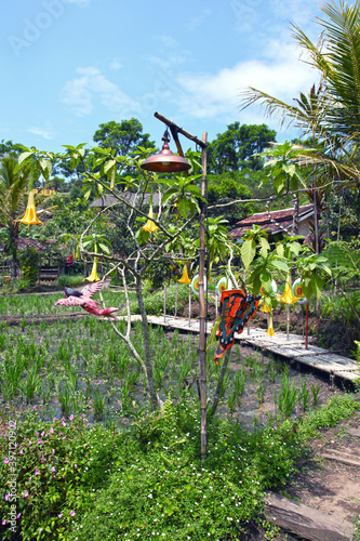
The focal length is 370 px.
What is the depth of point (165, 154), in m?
2.219
